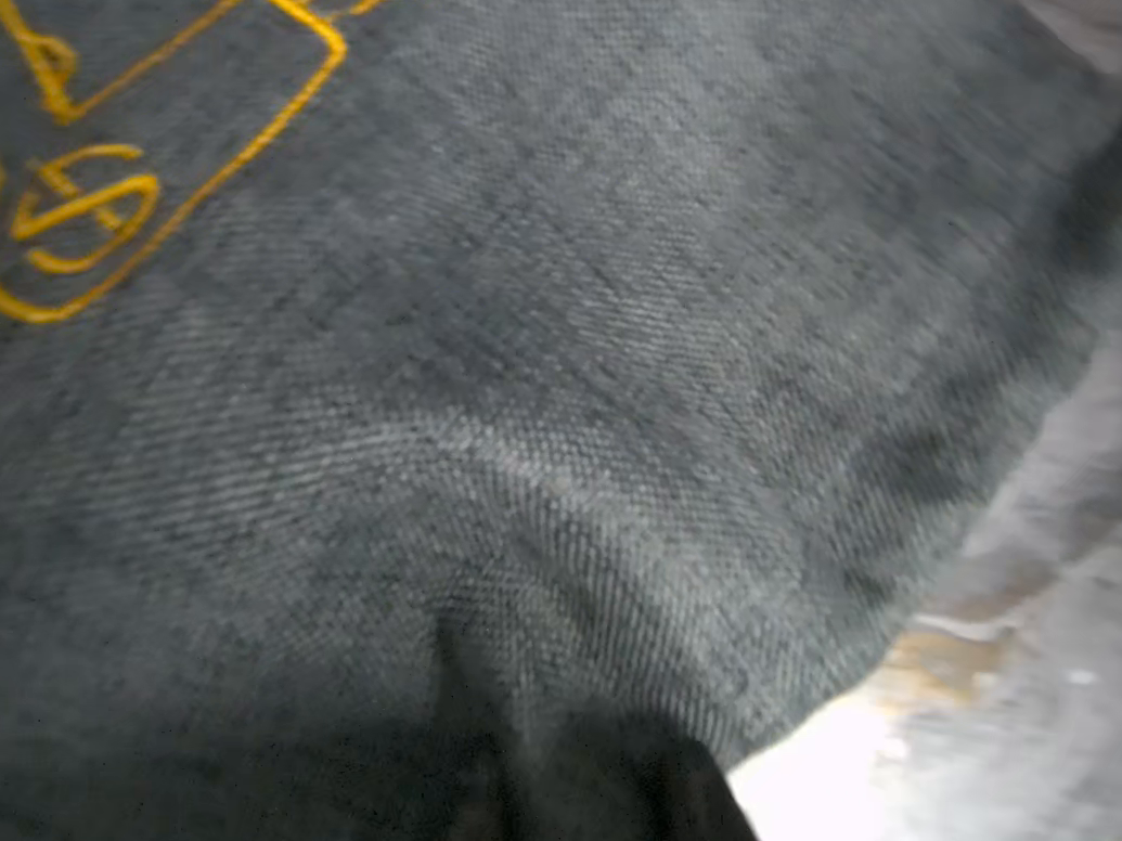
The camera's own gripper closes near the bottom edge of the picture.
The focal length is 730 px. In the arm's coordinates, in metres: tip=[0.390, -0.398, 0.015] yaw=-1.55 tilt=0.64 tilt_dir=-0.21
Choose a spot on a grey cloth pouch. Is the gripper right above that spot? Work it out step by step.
Grey cloth pouch: at (321, 233)
Spot straight below the gripper: (592, 788)
Error right in the picture ≈ -0.036 m
Error up in the picture ≈ 0.067 m
Picture right, in the arm's axes = (cos(yaw), sin(yaw)) = (cos(-1.55), sin(-1.55)) = (0.021, -1.000)
Picture up, in the arm's axes = (-sin(yaw), cos(yaw)) = (1.000, 0.021)
Move = error right × picture right + error up × picture up = -0.036 × (0.021, -1.000) + 0.067 × (1.000, 0.021) = (0.066, 0.037) m
Target = tip + move = (0.390, -0.398) + (0.066, 0.037) = (0.456, -0.361) m
Length of the move = √(0.066² + 0.037²) = 0.076 m
Lined up (within 0.02 m)? 0.076 ≥ 0.02, so no
